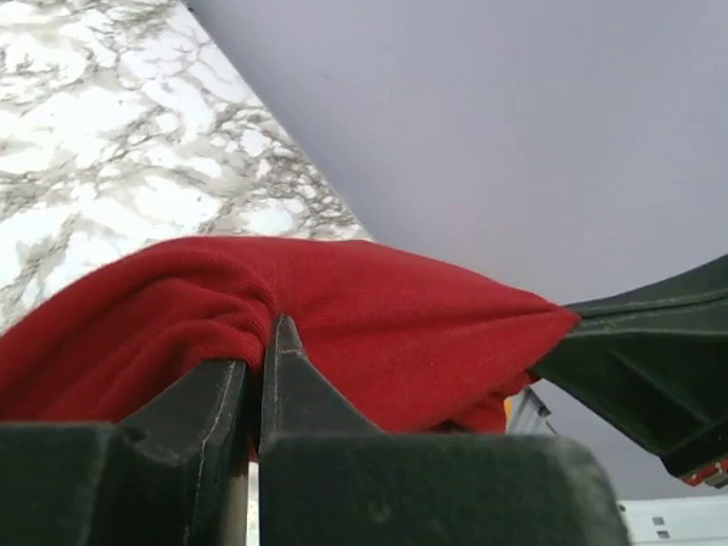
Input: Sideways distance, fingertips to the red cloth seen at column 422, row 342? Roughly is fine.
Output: Right: 51 millimeters
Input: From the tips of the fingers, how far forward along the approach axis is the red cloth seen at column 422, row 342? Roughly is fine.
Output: 14 millimeters
